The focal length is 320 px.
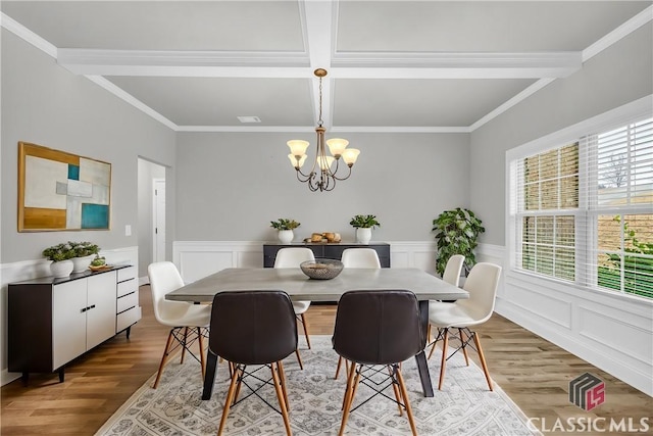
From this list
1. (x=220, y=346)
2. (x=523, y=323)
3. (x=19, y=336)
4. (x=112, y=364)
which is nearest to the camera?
(x=220, y=346)

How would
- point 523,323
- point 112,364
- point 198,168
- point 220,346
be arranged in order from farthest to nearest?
1. point 198,168
2. point 523,323
3. point 112,364
4. point 220,346

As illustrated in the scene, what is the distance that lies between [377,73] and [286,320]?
91.7 inches

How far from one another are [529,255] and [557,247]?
0.52m

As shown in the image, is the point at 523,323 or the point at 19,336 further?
the point at 523,323

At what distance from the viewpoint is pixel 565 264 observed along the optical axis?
122 inches

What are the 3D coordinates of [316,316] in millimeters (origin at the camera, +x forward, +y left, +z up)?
(4094, 123, -1247)

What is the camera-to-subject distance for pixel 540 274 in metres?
3.47

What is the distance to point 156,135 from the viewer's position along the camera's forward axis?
451 cm

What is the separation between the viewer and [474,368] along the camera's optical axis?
2.61m

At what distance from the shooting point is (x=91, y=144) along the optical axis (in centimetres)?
323

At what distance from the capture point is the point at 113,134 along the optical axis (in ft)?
11.8

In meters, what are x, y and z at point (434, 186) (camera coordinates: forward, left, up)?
(5.13, -1.72, 0.50)

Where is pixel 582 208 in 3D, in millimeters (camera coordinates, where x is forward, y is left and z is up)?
(2893, -2299, 83)

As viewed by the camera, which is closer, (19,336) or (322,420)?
(322,420)

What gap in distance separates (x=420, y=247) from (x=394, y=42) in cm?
327

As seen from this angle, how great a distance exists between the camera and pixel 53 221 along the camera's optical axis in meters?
2.74

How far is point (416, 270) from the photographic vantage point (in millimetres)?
2951

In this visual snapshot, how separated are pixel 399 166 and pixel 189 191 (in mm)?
3372

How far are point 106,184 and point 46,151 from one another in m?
0.79

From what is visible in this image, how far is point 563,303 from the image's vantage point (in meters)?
3.04

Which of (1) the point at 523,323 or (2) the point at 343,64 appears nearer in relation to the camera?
(2) the point at 343,64

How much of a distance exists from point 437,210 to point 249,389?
390cm
